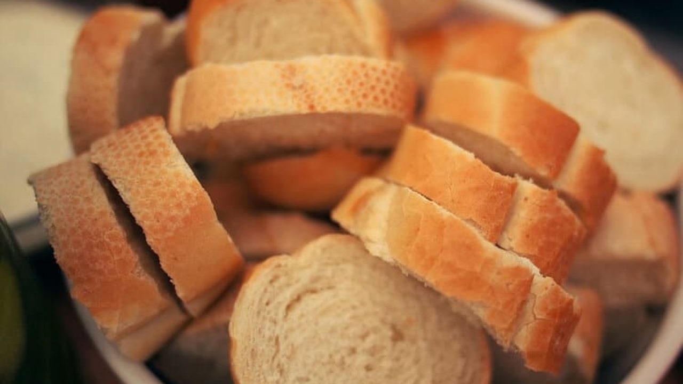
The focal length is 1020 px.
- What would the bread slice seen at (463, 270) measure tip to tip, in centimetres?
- 7.0 cm.
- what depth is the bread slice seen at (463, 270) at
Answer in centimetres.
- 26.6 cm.
